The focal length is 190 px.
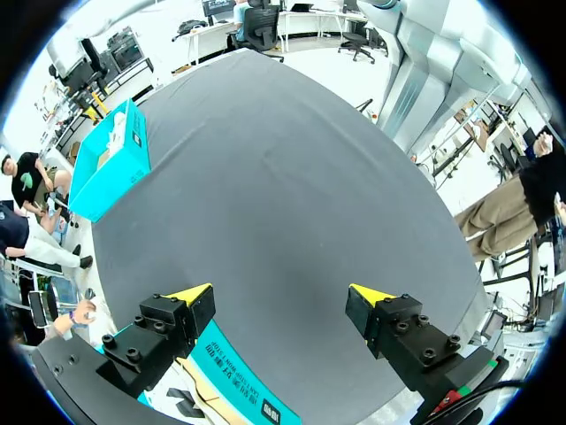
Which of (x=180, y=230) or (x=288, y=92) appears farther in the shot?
(x=288, y=92)

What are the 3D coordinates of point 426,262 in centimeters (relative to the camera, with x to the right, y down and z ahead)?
(35.2, 11.0, 34.3)

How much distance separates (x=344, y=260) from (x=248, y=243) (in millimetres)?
199

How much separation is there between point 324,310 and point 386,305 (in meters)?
0.291

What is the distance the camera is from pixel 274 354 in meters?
0.295

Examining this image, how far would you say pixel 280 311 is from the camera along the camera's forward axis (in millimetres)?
327

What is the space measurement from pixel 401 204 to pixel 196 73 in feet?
3.353

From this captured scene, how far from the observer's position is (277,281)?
0.347 m

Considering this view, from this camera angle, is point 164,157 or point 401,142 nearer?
point 164,157

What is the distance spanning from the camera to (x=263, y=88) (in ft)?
1.829

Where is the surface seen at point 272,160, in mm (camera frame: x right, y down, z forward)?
(-22, -136, 439)

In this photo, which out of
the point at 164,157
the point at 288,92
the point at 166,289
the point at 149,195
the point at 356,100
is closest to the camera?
the point at 166,289

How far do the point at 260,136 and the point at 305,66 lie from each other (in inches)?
92.79

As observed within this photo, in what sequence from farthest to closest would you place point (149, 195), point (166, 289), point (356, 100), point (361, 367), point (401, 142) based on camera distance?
point (356, 100) → point (401, 142) → point (149, 195) → point (166, 289) → point (361, 367)

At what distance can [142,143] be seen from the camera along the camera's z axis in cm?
45.3

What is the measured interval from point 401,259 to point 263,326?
32.5 centimetres

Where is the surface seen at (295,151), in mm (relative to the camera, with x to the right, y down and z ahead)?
(35, -163, 447)

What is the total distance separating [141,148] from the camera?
17.21 inches

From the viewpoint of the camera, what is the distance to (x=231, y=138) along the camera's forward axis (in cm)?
47.1

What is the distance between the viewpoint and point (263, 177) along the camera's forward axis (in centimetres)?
42.4

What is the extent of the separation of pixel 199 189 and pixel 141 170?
219mm

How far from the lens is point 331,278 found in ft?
1.134

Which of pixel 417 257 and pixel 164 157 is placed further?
pixel 164 157
